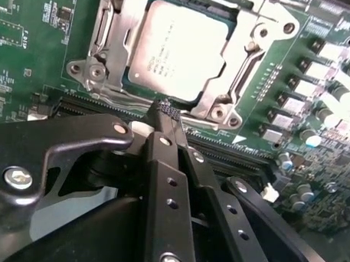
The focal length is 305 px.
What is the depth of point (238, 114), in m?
0.17
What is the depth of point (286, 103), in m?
0.16
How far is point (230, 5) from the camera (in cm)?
13.7
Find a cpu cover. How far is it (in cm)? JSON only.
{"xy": [179, 41], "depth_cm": 14.4}
